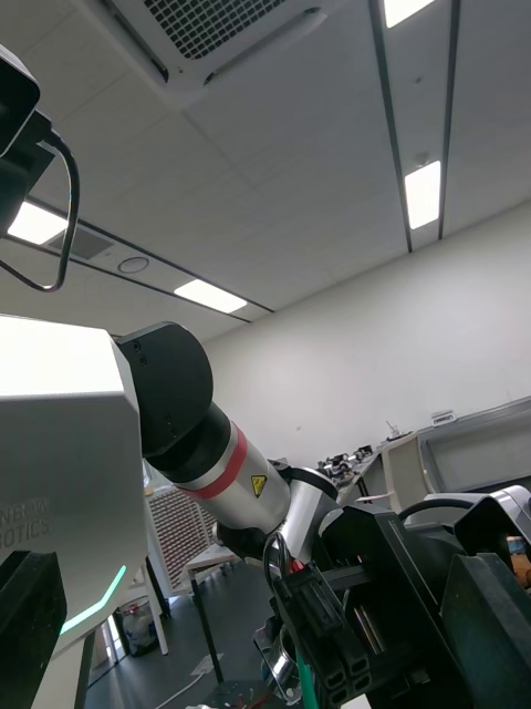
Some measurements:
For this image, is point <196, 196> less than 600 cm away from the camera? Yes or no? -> yes
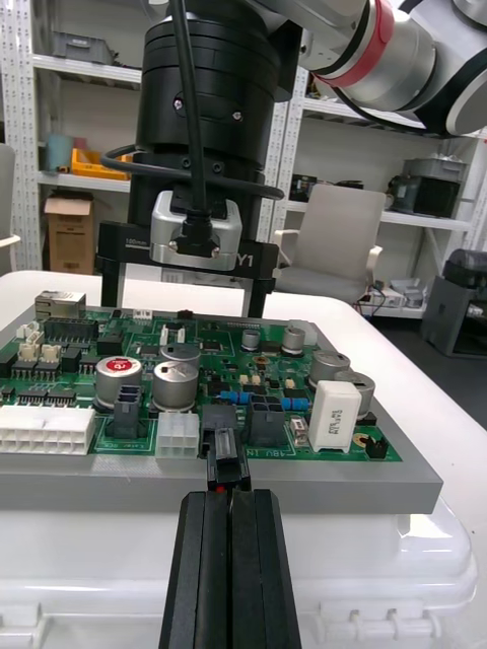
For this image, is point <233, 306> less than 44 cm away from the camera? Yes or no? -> no
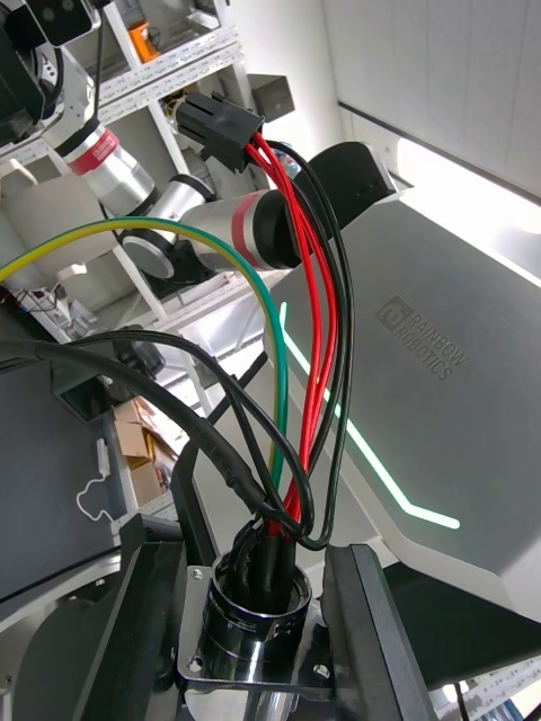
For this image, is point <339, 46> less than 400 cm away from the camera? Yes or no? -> yes
